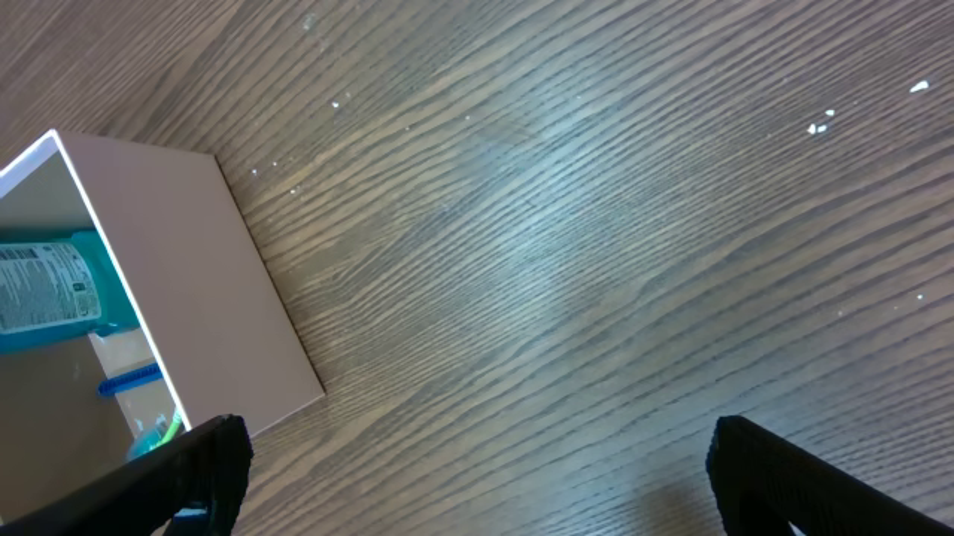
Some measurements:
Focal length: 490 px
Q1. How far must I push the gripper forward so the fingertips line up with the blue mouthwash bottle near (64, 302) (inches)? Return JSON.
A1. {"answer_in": 7.6}

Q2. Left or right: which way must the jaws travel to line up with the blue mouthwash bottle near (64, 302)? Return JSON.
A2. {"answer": "left"}

